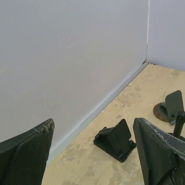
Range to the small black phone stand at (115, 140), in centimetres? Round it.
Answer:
I'd say 43 cm.
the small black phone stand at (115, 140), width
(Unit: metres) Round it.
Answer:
Around 0.10 m across.
